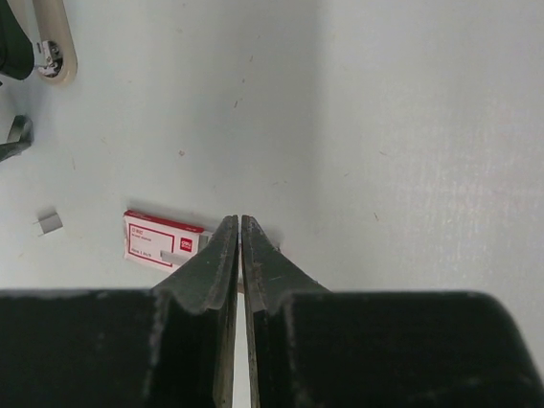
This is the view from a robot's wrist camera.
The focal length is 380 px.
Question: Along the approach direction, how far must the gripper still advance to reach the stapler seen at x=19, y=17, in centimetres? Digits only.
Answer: 16.7

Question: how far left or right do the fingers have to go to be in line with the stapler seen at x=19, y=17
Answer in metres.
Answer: left: 0.152

